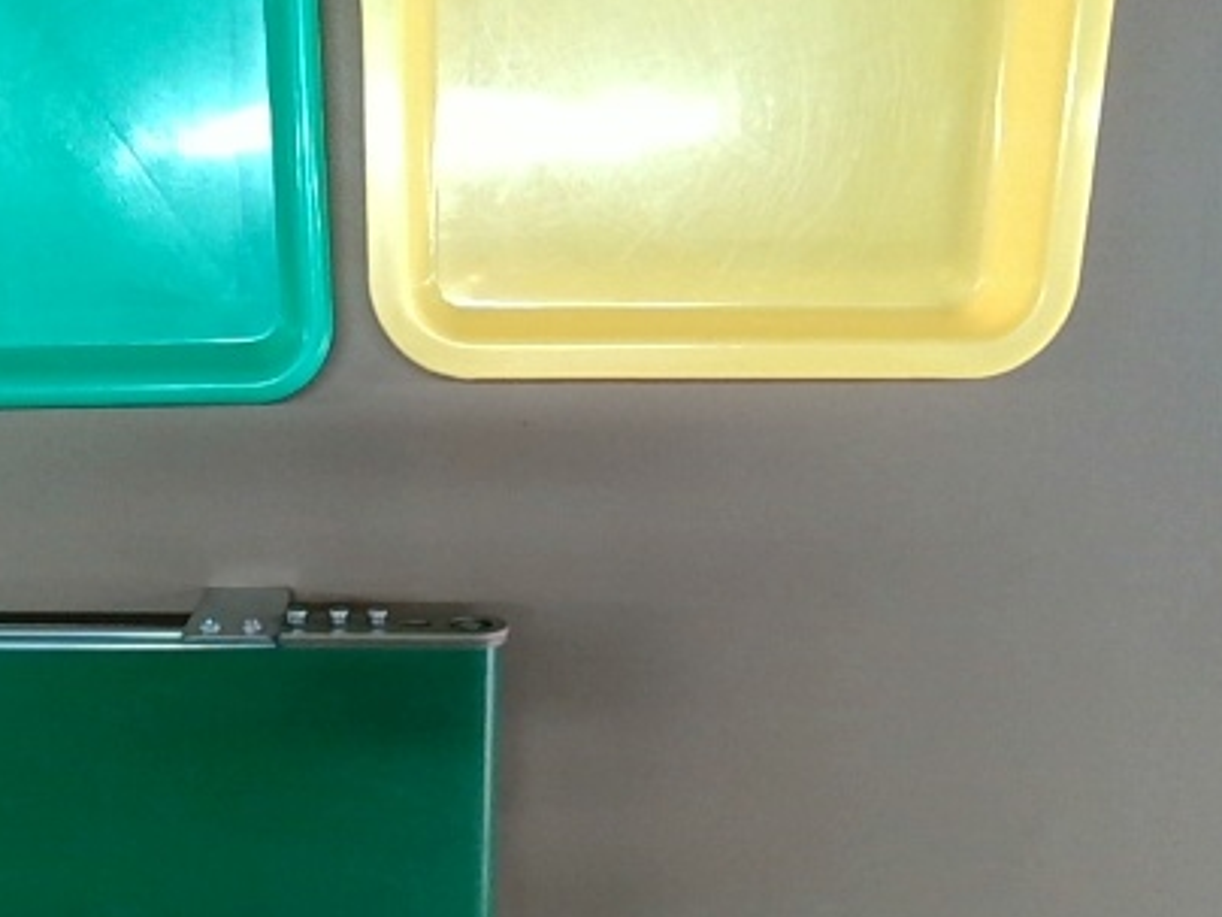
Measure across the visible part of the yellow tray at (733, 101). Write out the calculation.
True size ≈ 26.6 cm
Opposite edges: (367, 102), (1099, 102)
Apparent size = 1099 - 367 = 732 px
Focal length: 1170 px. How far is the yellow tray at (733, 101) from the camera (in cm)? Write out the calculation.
Distance = focal length × true size / apparent size = 1170 × 26.6 / 732 = 42.5 cm
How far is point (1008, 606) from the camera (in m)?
0.495
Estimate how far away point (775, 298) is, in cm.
46.1
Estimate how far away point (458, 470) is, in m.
0.470
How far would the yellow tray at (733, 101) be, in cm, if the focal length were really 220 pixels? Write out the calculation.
Distance = focal length × true size / apparent size = 220 × 26.6 / 732 = 8.0 cm
